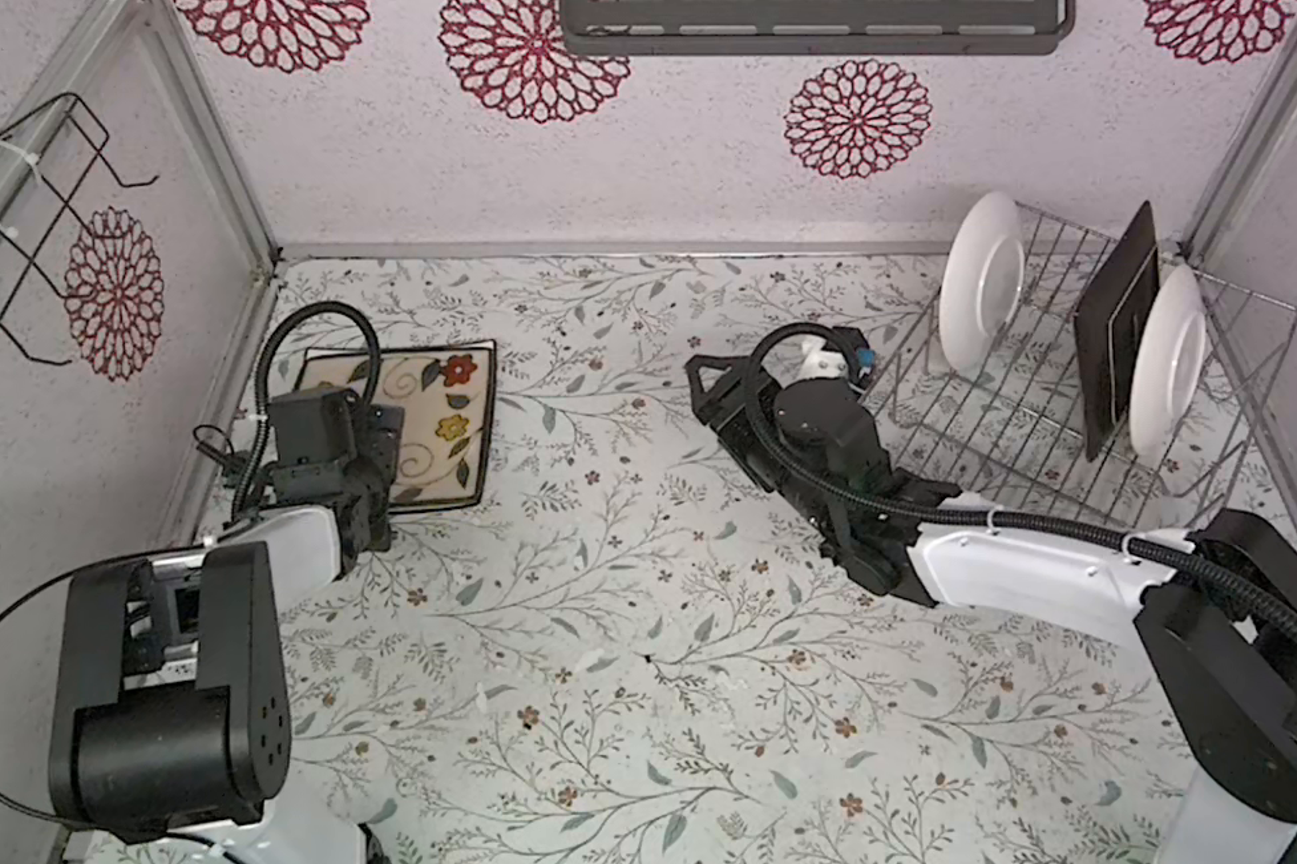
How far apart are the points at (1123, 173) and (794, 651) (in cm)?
71.9
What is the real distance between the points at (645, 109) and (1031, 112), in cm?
44.4
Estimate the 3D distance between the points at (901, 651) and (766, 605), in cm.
13.1
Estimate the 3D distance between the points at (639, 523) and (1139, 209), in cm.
59.1
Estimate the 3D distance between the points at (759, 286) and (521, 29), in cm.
40.5
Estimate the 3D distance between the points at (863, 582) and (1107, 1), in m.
0.696
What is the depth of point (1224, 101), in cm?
112.7
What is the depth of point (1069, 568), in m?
0.553
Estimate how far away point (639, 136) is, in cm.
115.6
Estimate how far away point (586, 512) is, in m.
1.004
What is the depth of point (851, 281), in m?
1.210
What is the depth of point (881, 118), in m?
1.150
